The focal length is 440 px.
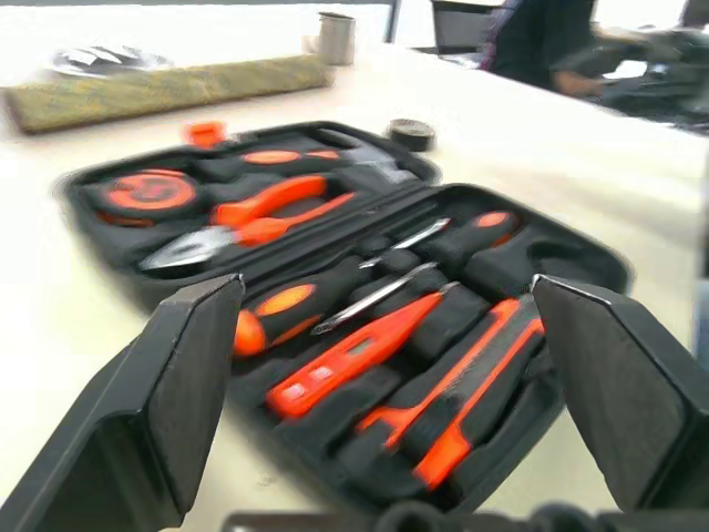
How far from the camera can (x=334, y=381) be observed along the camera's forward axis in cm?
17.9

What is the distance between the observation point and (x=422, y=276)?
0.803 ft

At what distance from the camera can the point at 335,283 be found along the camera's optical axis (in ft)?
0.746

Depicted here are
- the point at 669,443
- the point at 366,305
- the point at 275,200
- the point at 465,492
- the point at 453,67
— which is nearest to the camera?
the point at 669,443

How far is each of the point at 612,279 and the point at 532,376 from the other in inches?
4.73

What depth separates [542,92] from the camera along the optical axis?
0.757 metres

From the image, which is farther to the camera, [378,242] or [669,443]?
[378,242]

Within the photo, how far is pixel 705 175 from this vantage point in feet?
1.697

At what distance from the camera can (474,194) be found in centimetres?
33.7

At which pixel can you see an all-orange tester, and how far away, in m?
(355, 349), 0.195 m

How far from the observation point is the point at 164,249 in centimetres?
23.4

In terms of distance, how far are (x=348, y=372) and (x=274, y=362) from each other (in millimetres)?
32

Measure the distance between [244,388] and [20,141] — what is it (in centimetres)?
33.7

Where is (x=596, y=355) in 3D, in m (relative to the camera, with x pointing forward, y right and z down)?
(0.078, 0.044, 0.016)

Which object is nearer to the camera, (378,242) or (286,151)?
(378,242)

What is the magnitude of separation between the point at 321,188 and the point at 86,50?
0.412 meters

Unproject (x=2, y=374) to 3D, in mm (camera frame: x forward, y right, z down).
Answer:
(184, -150, 47)

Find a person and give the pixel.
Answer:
[543,38]

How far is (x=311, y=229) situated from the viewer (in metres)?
0.255
